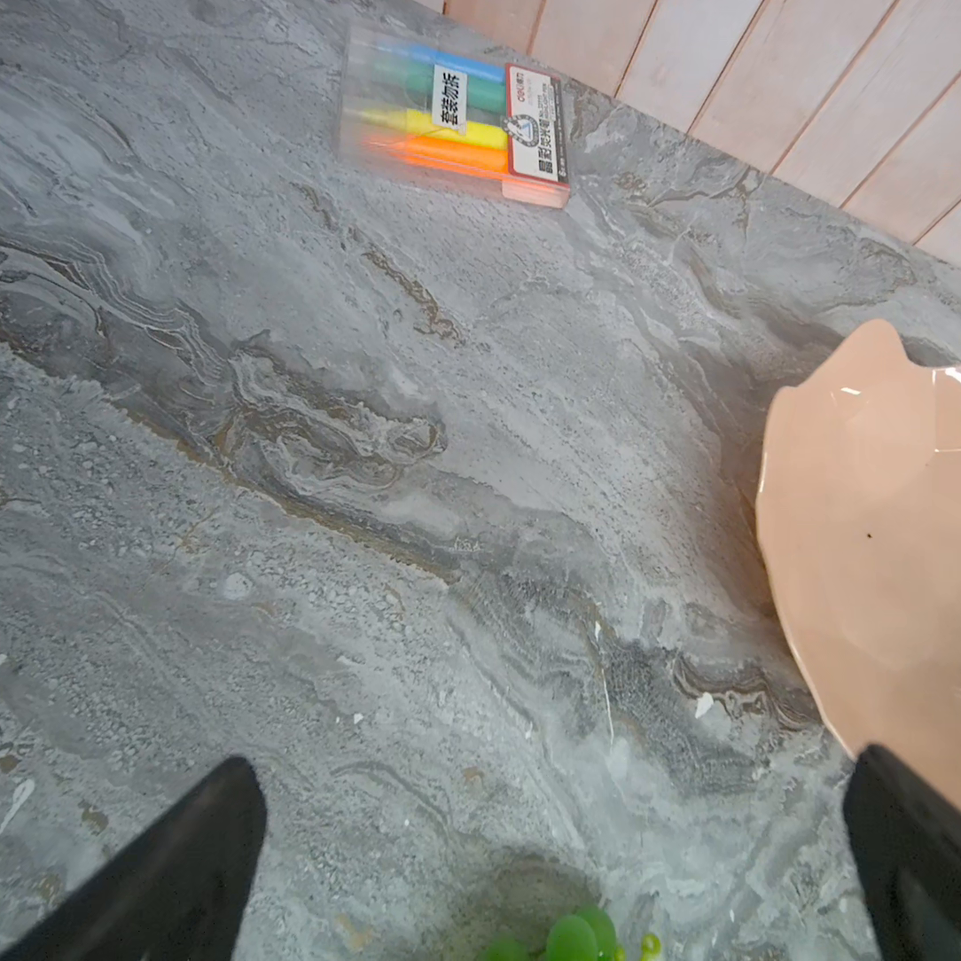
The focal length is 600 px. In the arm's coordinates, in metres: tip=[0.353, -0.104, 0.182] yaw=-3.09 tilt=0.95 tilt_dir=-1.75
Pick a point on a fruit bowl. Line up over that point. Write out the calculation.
Fruit bowl: pixel (951, 556)
Spot straight below the gripper: (416, 771)
Error right in the image ≈ 0.306 m
Error up in the image ≈ 0.103 m
Image right, in the arm's axes = (cos(yaw), sin(yaw)) = (cos(-3.09), sin(-3.09)) = (-0.999, -0.052)
Image up, in the arm's axes = (-sin(yaw), cos(yaw)) = (0.052, -0.999)
Move = error right × image right + error up × image up = 0.306 × (-0.999, -0.052) + 0.103 × (0.052, -0.999) = (-0.300, -0.119) m
Target = tip + move = (0.353, -0.104) + (-0.300, -0.119) = (0.053, -0.223) m
Distance to move = √((-0.300)² + (-0.119)²) = 0.323 m
Lined up before moving (within 0.02 m)? 0.323 ≥ 0.02, so no
